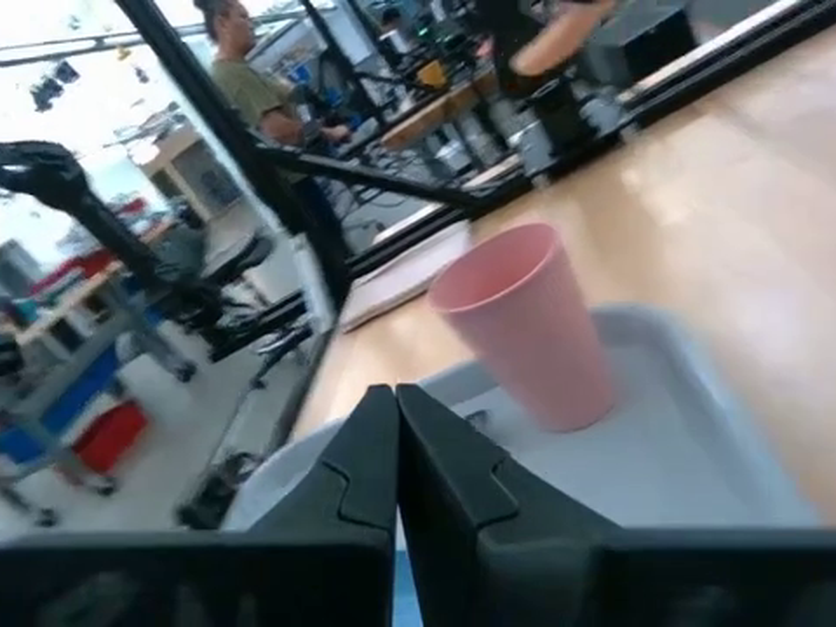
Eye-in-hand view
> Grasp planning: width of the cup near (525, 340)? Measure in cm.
~6.4 cm
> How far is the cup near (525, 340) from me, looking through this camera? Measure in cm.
~29.8 cm
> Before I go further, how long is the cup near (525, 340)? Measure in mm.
~122 mm
